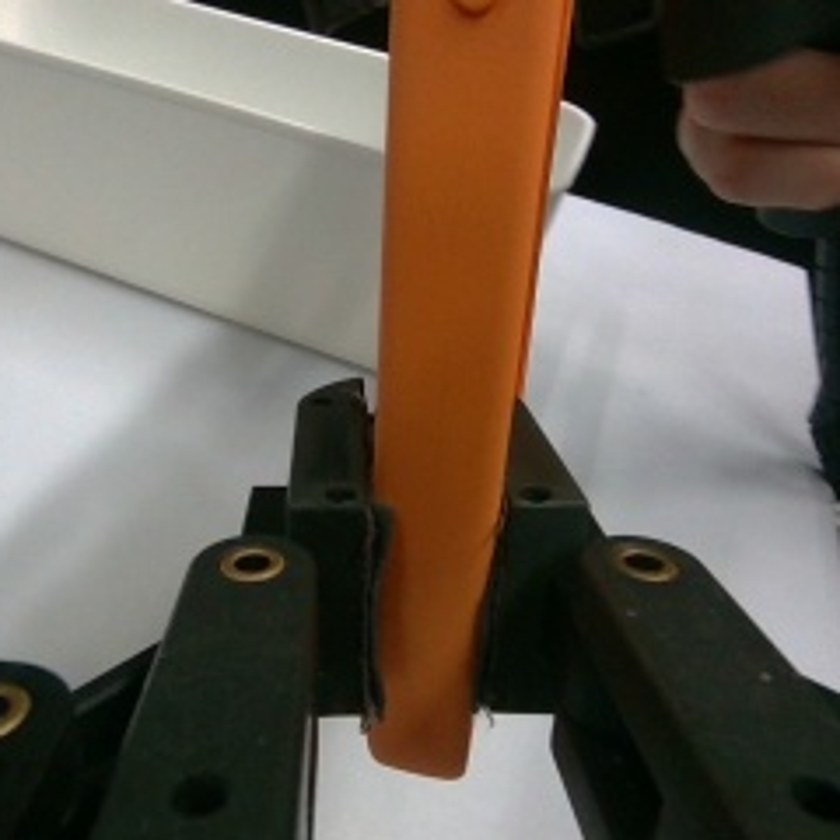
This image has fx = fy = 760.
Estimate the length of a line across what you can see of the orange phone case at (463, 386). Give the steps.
True size ≈ 1.4 cm
Edge pixels: (380, 383), (519, 389)
Apparent size = sqrt((519 - 380)^2 + (389 - 383)^2) = 139 px
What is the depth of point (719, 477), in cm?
29.8
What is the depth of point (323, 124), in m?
0.35
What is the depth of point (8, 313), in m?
0.31
